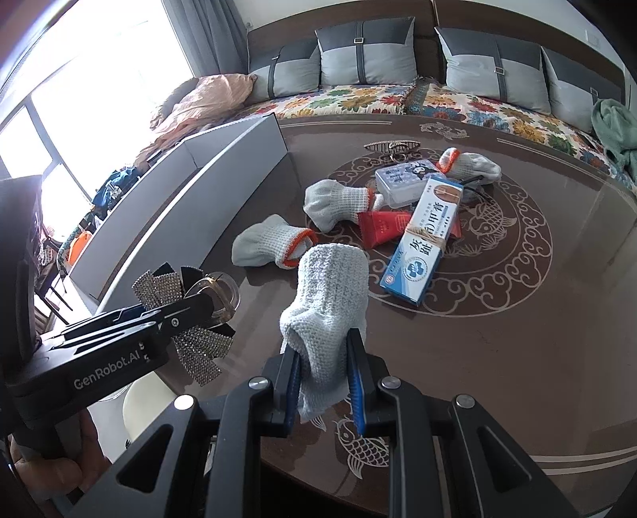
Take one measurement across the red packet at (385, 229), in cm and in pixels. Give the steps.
Physical size ≈ 3.5 cm
Edge pixels: (384, 211), (387, 241)
Apparent size = √((387 − 384)² + (241 − 211)²) = 30 px
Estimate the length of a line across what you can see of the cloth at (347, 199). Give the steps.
Physical size ≈ 8.9 cm
Edge pixels: (304, 211), (373, 193)
Apparent size = √((373 − 304)² + (211 − 193)²) = 71 px
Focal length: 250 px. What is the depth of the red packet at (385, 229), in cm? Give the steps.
Distance = focal length × physical size / apparent size = 250 × 3.5 / 30 = 29.2 cm
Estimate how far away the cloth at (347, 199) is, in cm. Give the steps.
Distance = focal length × physical size / apparent size = 250 × 8.9 / 71 = 31.3 cm
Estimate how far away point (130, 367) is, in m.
0.07
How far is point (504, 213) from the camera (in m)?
0.27
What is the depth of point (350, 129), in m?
0.51
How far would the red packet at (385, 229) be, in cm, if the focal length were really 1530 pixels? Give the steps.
Distance = focal length × physical size / apparent size = 1530 × 3.5 / 30 = 178.5 cm
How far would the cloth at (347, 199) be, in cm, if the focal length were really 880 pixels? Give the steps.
Distance = focal length × physical size / apparent size = 880 × 8.9 / 71 = 110.3 cm
